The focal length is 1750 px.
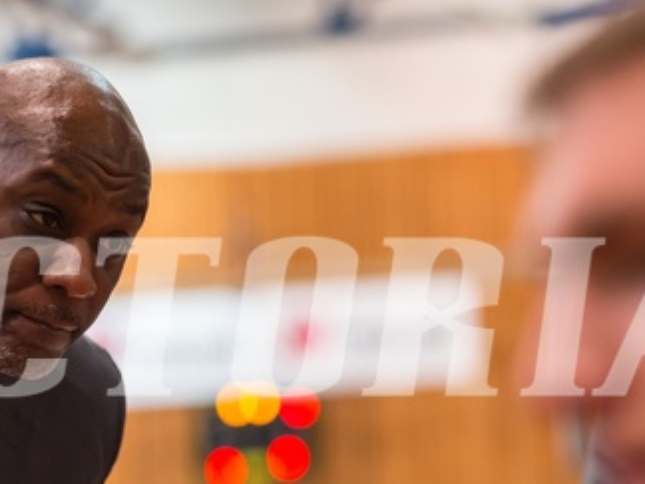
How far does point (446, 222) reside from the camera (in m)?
11.5

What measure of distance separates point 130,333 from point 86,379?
329 inches

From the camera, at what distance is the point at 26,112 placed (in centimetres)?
243

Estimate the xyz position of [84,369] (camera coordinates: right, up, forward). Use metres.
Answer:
(-0.37, -0.20, 2.74)

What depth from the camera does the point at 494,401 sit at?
36.5 feet

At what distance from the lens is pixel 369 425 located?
11.3m

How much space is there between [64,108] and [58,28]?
9.62 meters

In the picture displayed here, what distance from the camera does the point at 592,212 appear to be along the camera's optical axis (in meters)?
0.70

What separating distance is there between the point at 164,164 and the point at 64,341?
9423mm

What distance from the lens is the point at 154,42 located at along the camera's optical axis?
12.0 m

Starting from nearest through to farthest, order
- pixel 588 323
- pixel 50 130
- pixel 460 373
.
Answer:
pixel 588 323
pixel 50 130
pixel 460 373

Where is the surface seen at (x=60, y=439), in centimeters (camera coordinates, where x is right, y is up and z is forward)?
(-40, -30, 265)

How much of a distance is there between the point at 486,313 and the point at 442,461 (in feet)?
3.25

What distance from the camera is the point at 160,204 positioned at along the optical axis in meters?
11.9

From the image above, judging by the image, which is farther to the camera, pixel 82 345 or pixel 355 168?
pixel 355 168

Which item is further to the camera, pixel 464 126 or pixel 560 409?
pixel 464 126

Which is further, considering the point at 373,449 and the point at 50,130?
the point at 373,449

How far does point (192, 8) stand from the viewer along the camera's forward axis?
11953mm

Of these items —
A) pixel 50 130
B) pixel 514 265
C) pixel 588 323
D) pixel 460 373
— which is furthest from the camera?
pixel 460 373

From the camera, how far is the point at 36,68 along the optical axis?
97.6 inches

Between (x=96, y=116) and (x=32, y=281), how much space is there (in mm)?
251

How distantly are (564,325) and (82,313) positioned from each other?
5.70 ft

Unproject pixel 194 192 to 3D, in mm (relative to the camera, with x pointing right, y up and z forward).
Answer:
(-861, 333, 11776)
